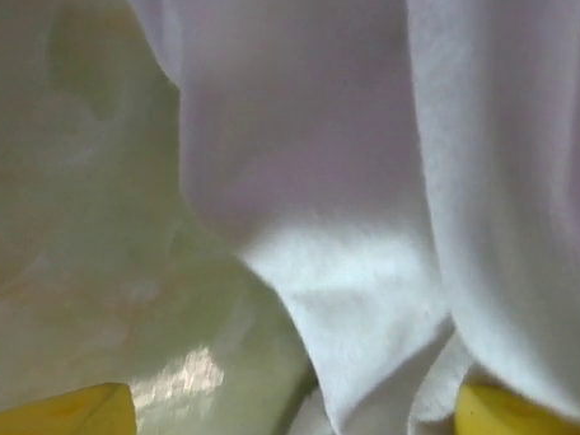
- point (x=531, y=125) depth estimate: 3.2 inches
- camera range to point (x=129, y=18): 3.8 inches
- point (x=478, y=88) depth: 3.3 inches
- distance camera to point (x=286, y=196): 3.7 inches
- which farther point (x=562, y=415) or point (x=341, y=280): Point (x=341, y=280)
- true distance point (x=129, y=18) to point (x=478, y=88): 2.6 inches
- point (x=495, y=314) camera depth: 3.2 inches
